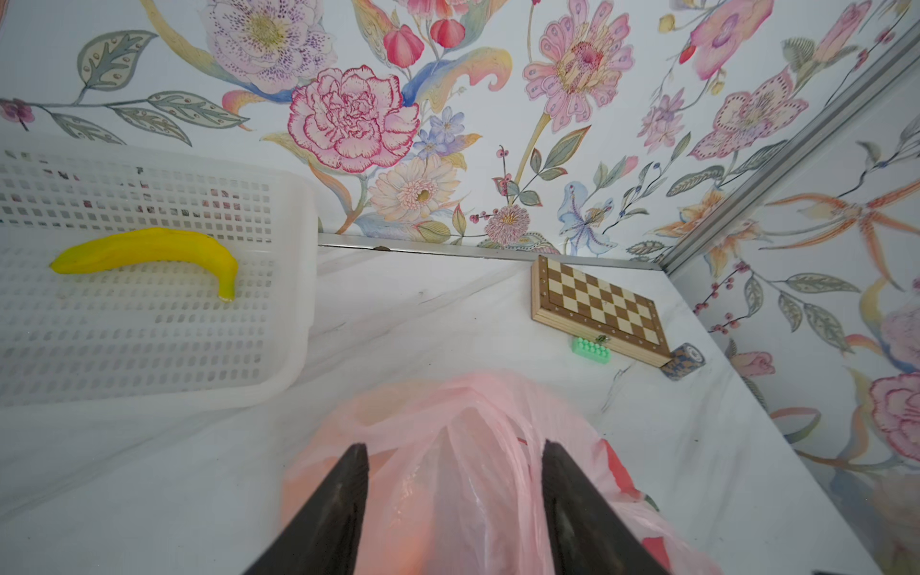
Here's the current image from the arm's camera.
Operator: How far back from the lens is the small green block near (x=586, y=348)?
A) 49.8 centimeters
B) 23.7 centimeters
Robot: A) 49.8 centimeters
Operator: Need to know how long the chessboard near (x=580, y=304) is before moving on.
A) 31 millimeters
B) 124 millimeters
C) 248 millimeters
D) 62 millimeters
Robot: C) 248 millimeters
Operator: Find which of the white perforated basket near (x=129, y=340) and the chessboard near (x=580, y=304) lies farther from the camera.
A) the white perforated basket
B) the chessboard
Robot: B) the chessboard
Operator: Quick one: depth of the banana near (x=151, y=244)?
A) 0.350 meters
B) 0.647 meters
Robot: A) 0.350 meters
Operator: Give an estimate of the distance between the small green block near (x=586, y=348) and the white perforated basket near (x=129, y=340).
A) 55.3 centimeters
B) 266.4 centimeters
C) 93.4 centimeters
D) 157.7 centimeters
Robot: A) 55.3 centimeters
